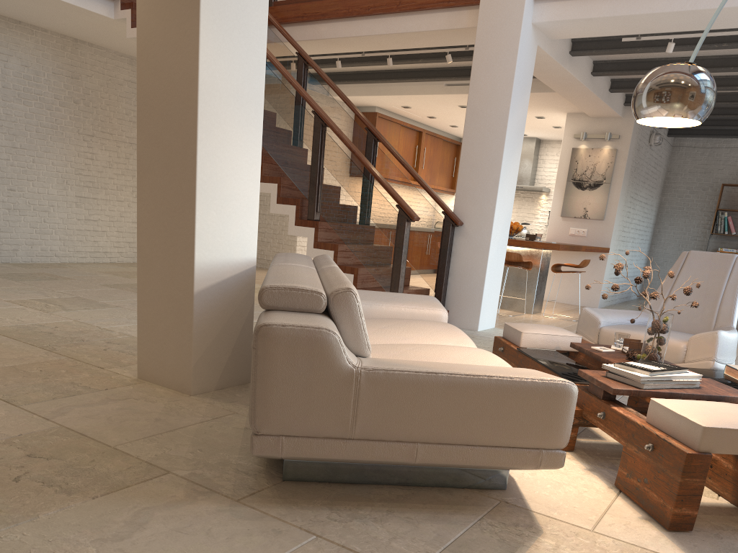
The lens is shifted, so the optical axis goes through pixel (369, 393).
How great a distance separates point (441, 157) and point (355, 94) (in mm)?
3432

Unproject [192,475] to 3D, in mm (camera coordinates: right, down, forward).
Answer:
(-662, 308, 2359)

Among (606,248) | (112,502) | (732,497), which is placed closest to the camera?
(112,502)

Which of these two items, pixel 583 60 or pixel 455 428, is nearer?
pixel 455 428

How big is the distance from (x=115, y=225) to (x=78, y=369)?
6386 millimetres

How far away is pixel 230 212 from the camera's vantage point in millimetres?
3255

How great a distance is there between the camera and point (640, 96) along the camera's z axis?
2.55m

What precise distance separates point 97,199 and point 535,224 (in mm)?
8192

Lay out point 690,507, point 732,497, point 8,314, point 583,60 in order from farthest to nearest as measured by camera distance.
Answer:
point 583,60 > point 8,314 > point 732,497 > point 690,507

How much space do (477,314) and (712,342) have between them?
2.71 m

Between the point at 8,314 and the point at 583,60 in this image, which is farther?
the point at 583,60

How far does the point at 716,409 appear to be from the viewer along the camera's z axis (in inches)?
92.8

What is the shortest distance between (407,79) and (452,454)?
26.4 ft

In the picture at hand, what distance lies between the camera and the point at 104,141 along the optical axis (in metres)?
8.77

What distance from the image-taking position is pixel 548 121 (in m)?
10.3

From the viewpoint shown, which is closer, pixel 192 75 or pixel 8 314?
pixel 192 75

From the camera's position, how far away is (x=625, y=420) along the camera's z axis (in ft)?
8.53

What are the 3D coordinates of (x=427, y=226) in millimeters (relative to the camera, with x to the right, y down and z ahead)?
(600, -1707, 6414)

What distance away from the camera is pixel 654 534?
2.25 m

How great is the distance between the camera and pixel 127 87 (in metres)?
8.87

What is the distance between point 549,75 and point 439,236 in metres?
2.51

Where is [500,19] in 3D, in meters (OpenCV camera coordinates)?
(1.20, -3.41, 5.72)

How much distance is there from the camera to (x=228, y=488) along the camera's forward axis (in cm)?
228
